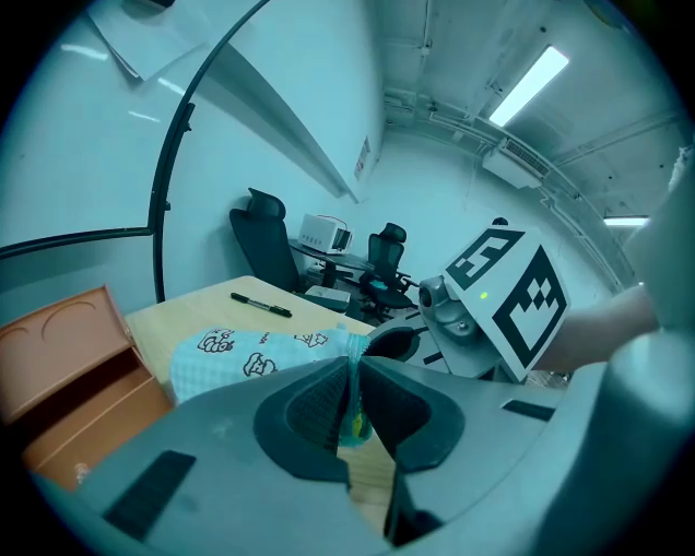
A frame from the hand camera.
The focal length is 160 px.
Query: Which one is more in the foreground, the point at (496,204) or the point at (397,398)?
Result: the point at (397,398)
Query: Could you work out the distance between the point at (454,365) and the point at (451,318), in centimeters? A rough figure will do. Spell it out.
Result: three centimetres
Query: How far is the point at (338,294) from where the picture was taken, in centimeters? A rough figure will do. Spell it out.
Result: one hundred five centimetres
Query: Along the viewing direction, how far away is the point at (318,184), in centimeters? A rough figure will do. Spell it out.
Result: one hundred forty-eight centimetres
